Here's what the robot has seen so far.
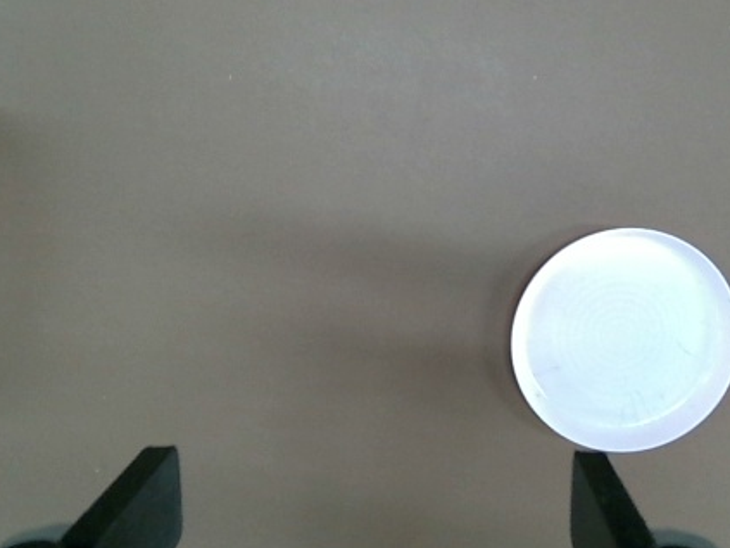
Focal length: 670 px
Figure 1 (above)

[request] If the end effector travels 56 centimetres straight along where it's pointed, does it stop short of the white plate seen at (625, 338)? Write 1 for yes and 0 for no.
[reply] 0
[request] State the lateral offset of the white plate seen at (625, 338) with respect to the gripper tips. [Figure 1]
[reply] 17.8 centimetres to the right.
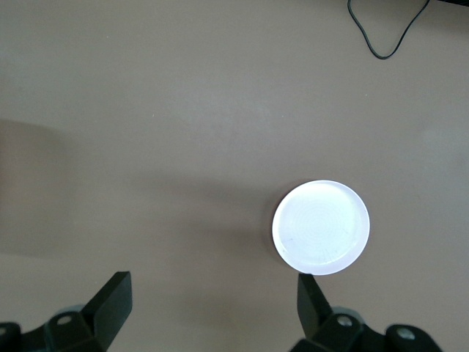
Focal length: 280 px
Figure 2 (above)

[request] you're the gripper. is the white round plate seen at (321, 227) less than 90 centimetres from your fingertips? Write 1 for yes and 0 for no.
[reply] 1
